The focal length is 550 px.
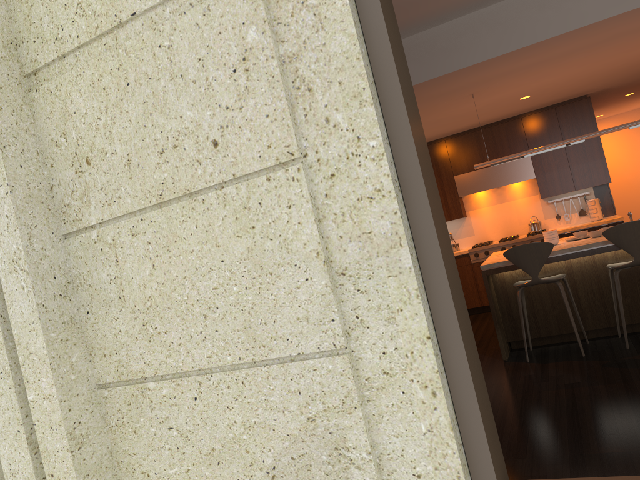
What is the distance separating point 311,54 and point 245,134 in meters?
0.29

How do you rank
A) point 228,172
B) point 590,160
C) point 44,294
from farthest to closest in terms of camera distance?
point 590,160
point 44,294
point 228,172

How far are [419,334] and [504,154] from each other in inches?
274

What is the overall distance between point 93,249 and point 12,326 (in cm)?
37

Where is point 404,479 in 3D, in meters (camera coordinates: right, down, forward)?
(0.23, 0.65, 1.49)

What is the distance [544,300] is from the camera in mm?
5261

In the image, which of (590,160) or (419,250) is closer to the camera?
(419,250)

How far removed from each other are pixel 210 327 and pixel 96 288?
0.48m

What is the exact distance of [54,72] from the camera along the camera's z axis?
1.90m

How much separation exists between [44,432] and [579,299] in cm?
469

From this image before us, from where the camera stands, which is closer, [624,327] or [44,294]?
[44,294]

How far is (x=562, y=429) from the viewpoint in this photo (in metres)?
3.39

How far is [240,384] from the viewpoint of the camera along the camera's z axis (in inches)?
65.4

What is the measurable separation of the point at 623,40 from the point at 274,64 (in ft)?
15.1

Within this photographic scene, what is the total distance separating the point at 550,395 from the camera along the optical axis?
13.1 ft

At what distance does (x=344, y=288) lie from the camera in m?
1.52

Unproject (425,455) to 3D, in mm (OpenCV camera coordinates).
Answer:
(279, 569, 1460)

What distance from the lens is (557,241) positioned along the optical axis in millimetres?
5401

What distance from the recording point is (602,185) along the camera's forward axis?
7.77 m

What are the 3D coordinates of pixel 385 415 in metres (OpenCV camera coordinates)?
(0.18, 0.48, 1.50)

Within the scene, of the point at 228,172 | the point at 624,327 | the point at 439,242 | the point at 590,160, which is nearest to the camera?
the point at 439,242

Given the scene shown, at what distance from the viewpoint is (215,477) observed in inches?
68.3

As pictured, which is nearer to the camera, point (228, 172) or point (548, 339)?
point (228, 172)
